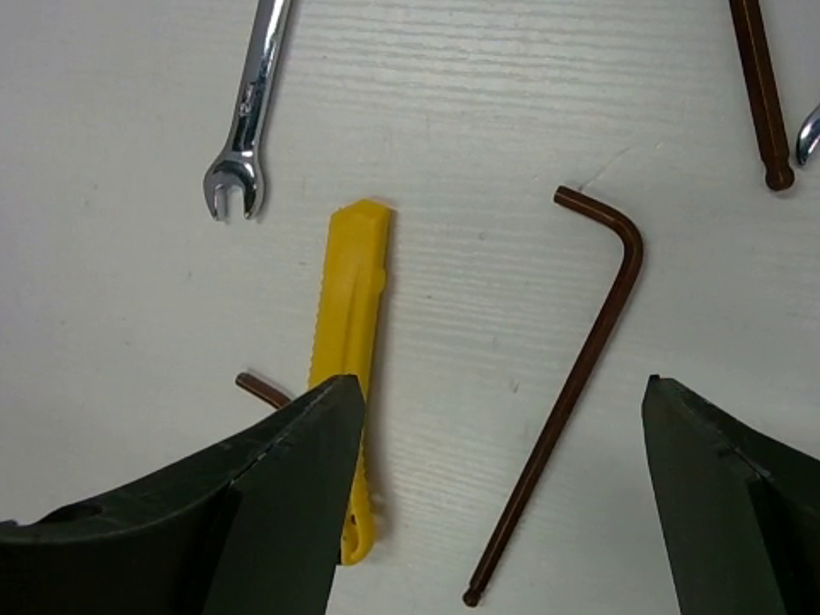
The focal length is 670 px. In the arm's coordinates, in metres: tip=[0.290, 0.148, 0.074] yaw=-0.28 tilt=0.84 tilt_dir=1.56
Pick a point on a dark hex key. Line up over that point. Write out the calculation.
Dark hex key: pixel (573, 385)
Spot straight below the gripper: (566, 349)
Error right in the picture ≈ 0.003 m
Error up in the picture ≈ -0.011 m
Picture right, in the arm's axes = (cos(yaw), sin(yaw)) = (cos(-0.28), sin(-0.28)) = (0.961, -0.276)
Picture up, in the arm's axes = (-sin(yaw), cos(yaw)) = (0.276, 0.961)
Move = error right × picture right + error up × picture up = 0.003 × (0.961, -0.276) + (-0.011) × (0.276, 0.961) = (0.000, -0.011) m
New position = tip + move = (0.290, 0.148) + (0.000, -0.011) = (0.290, 0.137) m
Length of the move = √(0.000² + (-0.011)²) = 0.011 m
Lined up before the move (within 0.02 m)? 0.011 < 0.02, so yes
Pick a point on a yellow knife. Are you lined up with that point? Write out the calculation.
Yellow knife: pixel (343, 353)
Spot straight below the gripper: (566, 349)
Error right in the picture ≈ -0.075 m
Error up in the picture ≈ -0.003 m
Picture right, in the arm's axes = (cos(yaw), sin(yaw)) = (cos(-0.28), sin(-0.28)) = (0.961, -0.276)
Picture up, in the arm's axes = (-sin(yaw), cos(yaw)) = (0.276, 0.961)
Move = error right × picture right + error up × picture up = -0.075 × (0.961, -0.276) + (-0.003) × (0.276, 0.961) = (-0.073, 0.018) m
New position = tip + move = (0.290, 0.148) + (-0.073, 0.018) = (0.217, 0.166) m
Length of the move = √((-0.073)² + 0.018²) = 0.075 m
Lined up (within 0.02 m)? 0.075 ≥ 0.02, so no
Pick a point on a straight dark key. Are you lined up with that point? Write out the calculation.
Straight dark key: pixel (747, 29)
Spot straight below the gripper: (566, 349)
Error right in the picture ≈ 0.054 m
Error up in the picture ≈ 0.094 m
Picture right, in the arm's axes = (cos(yaw), sin(yaw)) = (cos(-0.28), sin(-0.28)) = (0.961, -0.276)
Picture up, in the arm's axes = (-sin(yaw), cos(yaw)) = (0.276, 0.961)
Move = error right × picture right + error up × picture up = 0.054 × (0.961, -0.276) + 0.094 × (0.276, 0.961) = (0.078, 0.075) m
New position = tip + move = (0.290, 0.148) + (0.078, 0.075) = (0.368, 0.223) m
Length of the move = √(0.078² + 0.075²) = 0.108 m
Lined up (within 0.02 m)? 0.108 ≥ 0.02, so no
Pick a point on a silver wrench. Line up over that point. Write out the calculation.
Silver wrench: pixel (263, 45)
Spot straight below the gripper: (566, 349)
Error right in the picture ≈ -0.109 m
Error up in the picture ≈ 0.106 m
Picture right, in the arm's axes = (cos(yaw), sin(yaw)) = (cos(-0.28), sin(-0.28)) = (0.961, -0.276)
Picture up, in the arm's axes = (-sin(yaw), cos(yaw)) = (0.276, 0.961)
Move = error right × picture right + error up × picture up = -0.109 × (0.961, -0.276) + 0.106 × (0.276, 0.961) = (-0.075, 0.132) m
New position = tip + move = (0.290, 0.148) + (-0.075, 0.132) = (0.215, 0.280) m
Length of the move = √((-0.075)² + 0.132²) = 0.152 m
Lined up before the move (within 0.02 m)? 0.152 ≥ 0.02, so no
